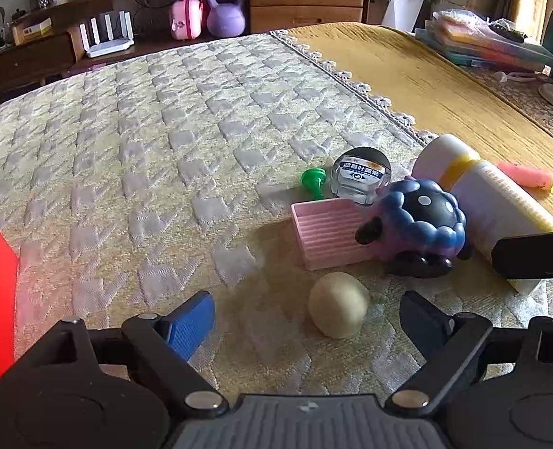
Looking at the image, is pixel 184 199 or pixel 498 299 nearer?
pixel 498 299

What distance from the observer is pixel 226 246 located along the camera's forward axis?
0.657ft

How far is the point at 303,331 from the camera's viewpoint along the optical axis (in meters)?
0.163

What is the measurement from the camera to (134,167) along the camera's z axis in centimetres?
25.4

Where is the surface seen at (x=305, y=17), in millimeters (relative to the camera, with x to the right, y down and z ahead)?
(112, -896, 1342)

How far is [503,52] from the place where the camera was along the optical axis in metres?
0.400

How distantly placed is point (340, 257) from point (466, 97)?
28.9 cm

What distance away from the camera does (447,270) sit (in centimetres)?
15.6

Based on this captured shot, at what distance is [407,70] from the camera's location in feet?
1.263

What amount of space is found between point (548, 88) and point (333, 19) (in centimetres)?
121.5

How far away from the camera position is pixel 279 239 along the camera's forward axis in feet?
0.668

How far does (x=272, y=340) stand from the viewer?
0.526 ft

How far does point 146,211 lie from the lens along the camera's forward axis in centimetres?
22.1

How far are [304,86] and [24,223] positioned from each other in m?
0.287

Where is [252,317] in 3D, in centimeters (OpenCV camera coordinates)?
(-1.2, 4.6, 16.9)

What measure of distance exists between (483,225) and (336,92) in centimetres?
21.9

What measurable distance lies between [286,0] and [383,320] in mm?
1495

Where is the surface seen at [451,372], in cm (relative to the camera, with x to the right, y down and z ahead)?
(3.7, 3.3, 6.5)

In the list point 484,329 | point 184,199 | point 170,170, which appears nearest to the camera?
point 484,329

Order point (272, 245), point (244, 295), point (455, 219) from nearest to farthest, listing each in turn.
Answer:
point (455, 219) → point (244, 295) → point (272, 245)

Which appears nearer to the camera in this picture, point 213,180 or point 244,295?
point 244,295

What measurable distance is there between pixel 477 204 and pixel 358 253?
0.238ft

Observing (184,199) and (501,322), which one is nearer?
(501,322)
